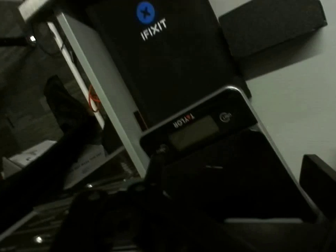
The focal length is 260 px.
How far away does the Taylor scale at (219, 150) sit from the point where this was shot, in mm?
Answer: About 296 millimeters.
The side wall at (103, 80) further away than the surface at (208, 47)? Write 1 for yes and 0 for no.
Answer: 1
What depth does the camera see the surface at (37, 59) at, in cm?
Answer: Around 157.1 centimeters.
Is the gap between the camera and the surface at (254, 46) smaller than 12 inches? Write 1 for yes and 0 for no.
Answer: 1
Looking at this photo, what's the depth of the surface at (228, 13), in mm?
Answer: 234 millimeters or so.
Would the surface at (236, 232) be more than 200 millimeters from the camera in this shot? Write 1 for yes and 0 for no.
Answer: 0
